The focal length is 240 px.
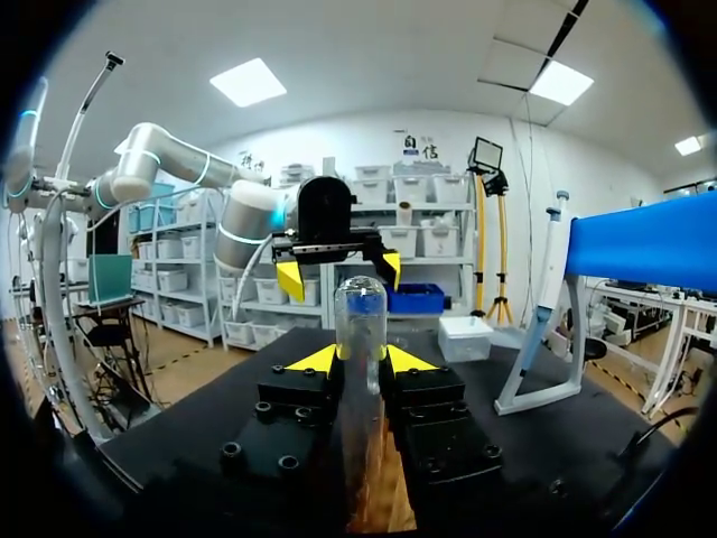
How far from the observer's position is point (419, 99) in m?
2.04

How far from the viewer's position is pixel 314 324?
2.10 m

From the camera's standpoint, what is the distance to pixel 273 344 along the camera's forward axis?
1.813 feet

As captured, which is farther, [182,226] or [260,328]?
[182,226]

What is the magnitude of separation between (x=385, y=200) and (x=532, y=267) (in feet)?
5.63

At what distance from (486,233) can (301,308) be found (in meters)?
1.88

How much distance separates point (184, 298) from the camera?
2168 millimetres

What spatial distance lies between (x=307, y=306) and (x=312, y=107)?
212.8 centimetres

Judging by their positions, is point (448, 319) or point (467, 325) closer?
point (467, 325)

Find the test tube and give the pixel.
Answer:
(361, 313)

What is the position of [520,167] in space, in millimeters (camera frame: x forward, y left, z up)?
(2039, -1732, 1049)

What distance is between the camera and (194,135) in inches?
89.32

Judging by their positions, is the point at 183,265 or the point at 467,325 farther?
the point at 183,265

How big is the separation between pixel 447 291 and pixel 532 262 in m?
1.02

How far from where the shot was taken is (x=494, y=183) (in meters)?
1.72

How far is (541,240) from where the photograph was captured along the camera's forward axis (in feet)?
6.64

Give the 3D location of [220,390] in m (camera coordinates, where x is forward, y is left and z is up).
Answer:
(0.306, 0.245, -0.219)

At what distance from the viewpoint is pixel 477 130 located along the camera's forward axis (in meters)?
2.11
